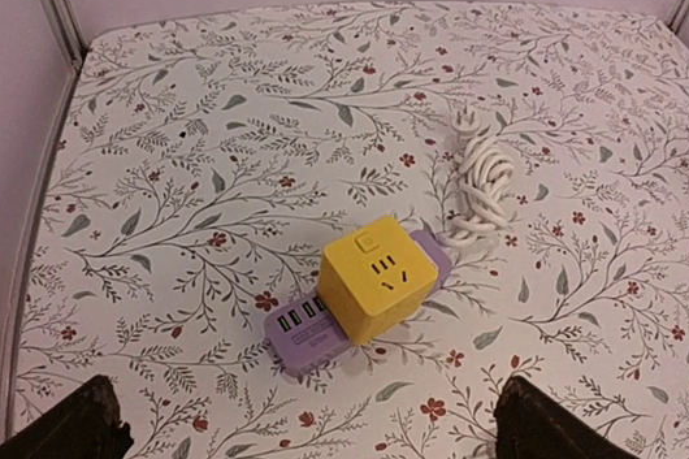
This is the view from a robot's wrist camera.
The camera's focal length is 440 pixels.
(1) Considering only straight-line distance, is the purple strip at <304, 333> within 40 cm of the gripper's fingertips?
Solution: yes
(2) Is the gripper to the left or right of the yellow cube adapter at <378, 276> in the image?
Solution: left
